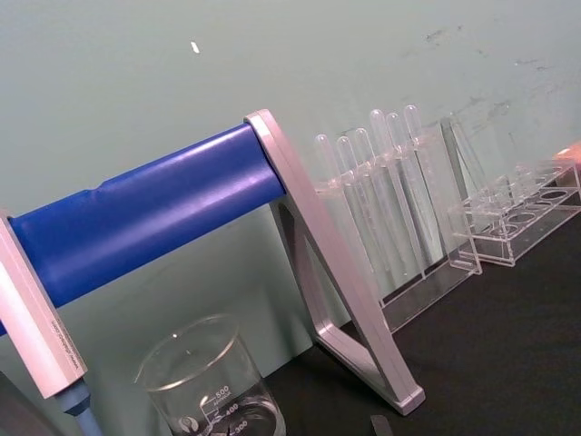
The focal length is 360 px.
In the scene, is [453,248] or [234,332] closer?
[234,332]

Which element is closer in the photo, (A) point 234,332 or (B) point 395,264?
(A) point 234,332

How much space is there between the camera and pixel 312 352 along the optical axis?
465 millimetres

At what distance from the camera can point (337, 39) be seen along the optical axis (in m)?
0.50

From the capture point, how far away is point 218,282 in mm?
451

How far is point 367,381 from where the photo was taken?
0.38 meters

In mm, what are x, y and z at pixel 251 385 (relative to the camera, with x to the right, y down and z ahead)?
(-38, 160, 330)

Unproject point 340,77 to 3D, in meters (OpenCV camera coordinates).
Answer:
(0.070, -0.193, 0.510)

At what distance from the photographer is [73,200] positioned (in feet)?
0.86

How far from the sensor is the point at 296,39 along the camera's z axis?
0.48 m

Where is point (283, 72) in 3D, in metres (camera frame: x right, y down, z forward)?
(-0.011, -0.188, 0.478)

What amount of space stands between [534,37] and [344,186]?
0.49 m

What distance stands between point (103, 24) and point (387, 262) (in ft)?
1.54

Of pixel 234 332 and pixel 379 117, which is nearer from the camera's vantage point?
pixel 234 332

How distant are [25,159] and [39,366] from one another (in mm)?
262

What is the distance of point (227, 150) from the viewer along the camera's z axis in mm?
299

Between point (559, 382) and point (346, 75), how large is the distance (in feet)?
1.42

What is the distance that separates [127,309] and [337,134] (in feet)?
1.16

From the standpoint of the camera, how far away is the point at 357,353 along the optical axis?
406mm

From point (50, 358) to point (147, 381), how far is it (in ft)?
0.48

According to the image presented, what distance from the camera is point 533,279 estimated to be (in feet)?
1.45
